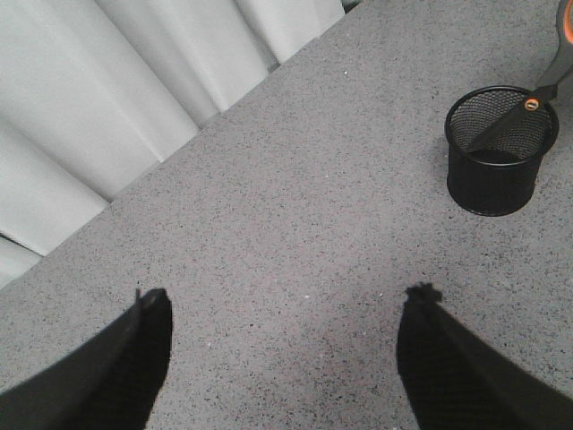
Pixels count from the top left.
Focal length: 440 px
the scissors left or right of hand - right
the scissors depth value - 36 centimetres
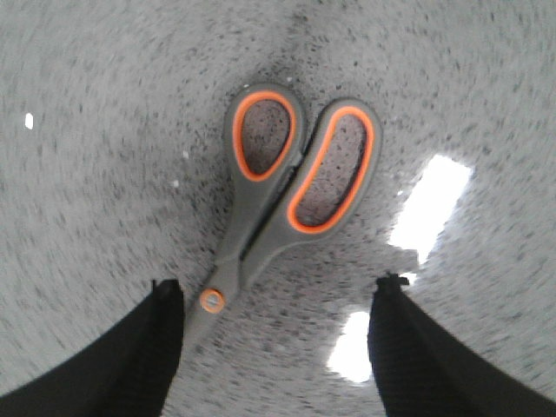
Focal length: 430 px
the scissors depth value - 21 centimetres
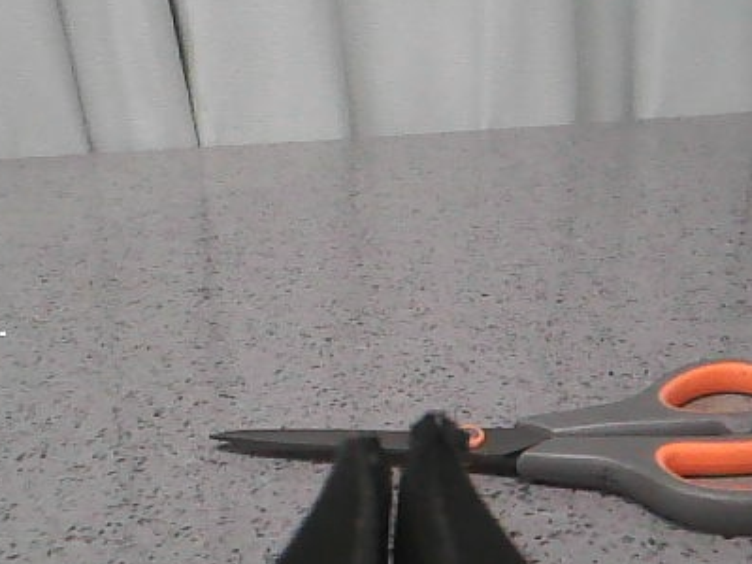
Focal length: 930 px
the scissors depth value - 27 centimetres
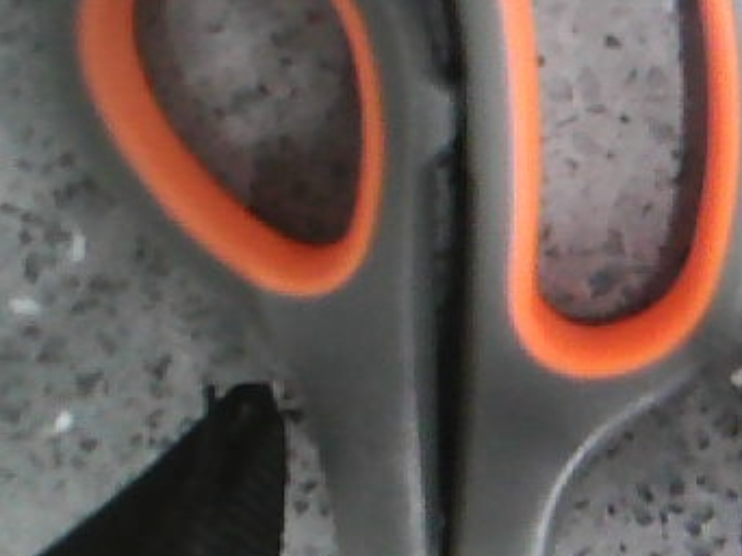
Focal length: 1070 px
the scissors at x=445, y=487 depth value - 13 centimetres
